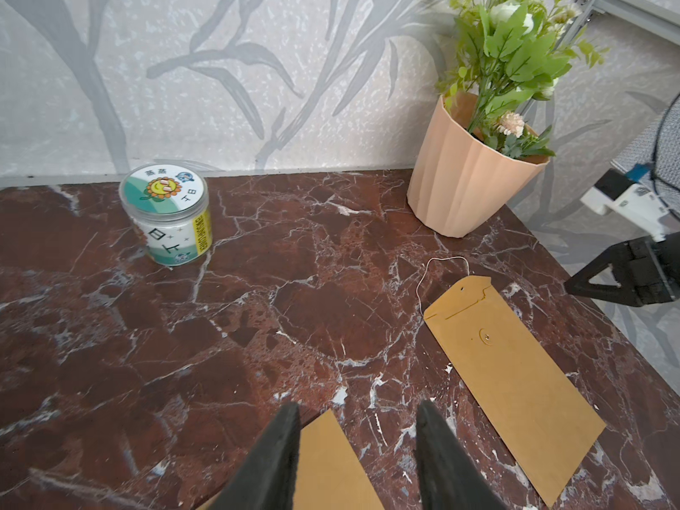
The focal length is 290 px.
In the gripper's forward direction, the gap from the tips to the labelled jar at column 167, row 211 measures 22.8 cm.
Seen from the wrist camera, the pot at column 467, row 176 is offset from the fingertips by 17.3 cm right.
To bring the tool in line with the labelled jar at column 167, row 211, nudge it left.
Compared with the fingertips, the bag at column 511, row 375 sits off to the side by 22.5 cm right.
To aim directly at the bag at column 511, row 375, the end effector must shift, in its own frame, down.
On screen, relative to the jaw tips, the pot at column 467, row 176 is higher.
